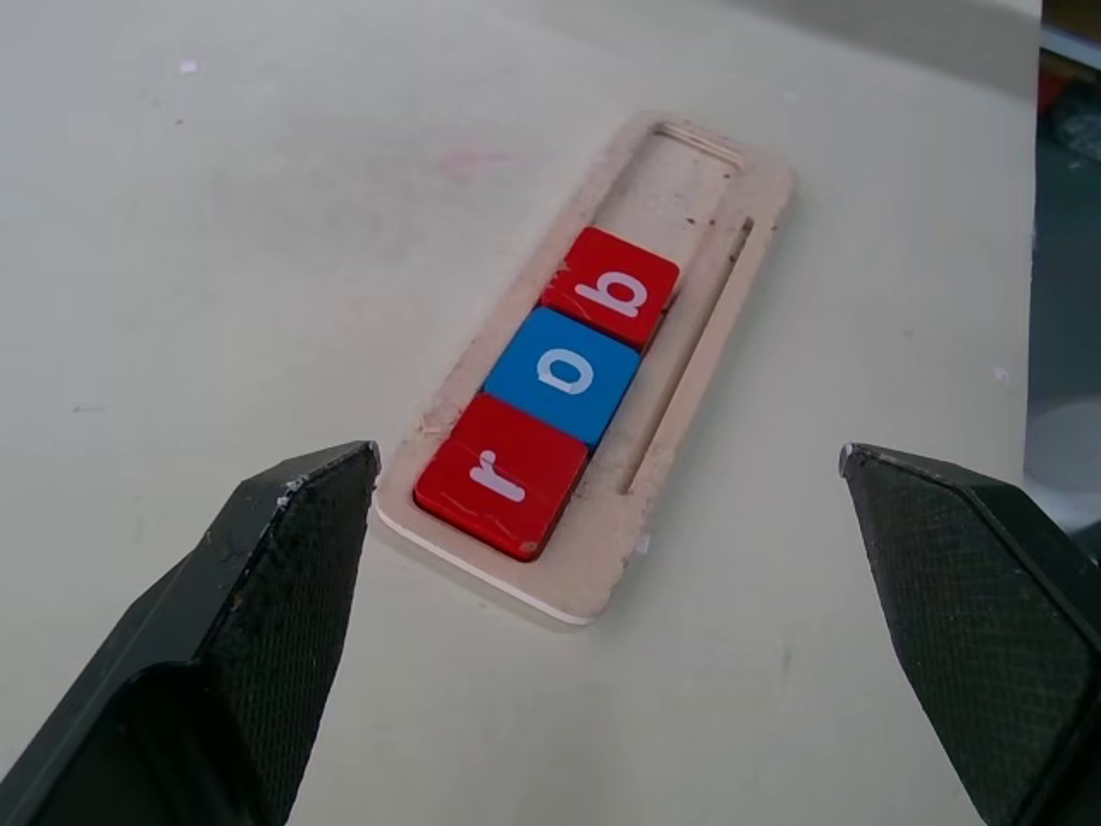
gripper opening for the wooden tray (cm) = 6
depth to the wooden tray (cm) = 22
